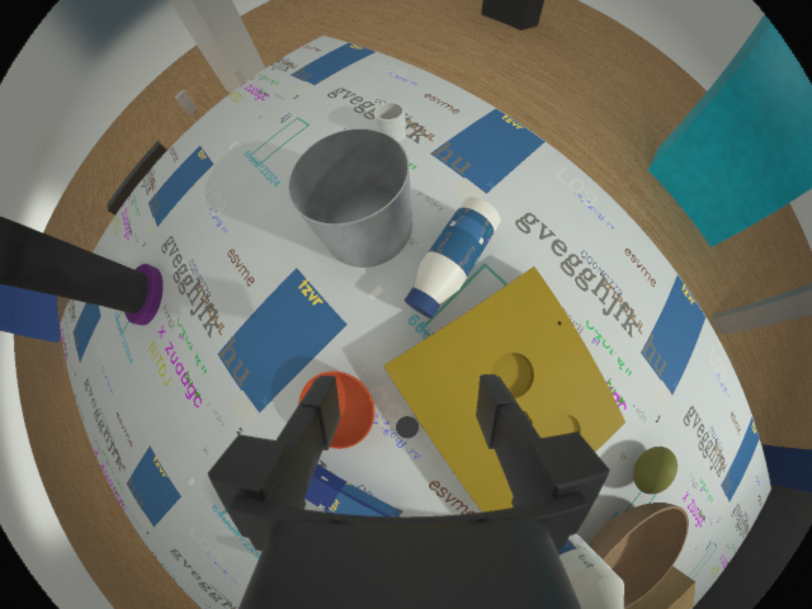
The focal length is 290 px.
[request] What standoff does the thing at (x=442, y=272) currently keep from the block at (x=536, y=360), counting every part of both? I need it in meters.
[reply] 0.012 metres
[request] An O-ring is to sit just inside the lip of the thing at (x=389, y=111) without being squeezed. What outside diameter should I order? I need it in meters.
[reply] 0.032 metres
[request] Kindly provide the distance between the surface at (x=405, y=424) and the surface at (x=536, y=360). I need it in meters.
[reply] 0.133 metres
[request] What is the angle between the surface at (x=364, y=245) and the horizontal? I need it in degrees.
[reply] 90°
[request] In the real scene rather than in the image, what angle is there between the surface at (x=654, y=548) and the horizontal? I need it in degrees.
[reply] 58°
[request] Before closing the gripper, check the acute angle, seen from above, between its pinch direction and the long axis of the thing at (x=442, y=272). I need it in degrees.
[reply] 56°
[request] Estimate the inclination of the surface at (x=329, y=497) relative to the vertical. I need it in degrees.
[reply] 90°
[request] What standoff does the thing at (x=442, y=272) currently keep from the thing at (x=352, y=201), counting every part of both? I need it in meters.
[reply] 0.028 metres
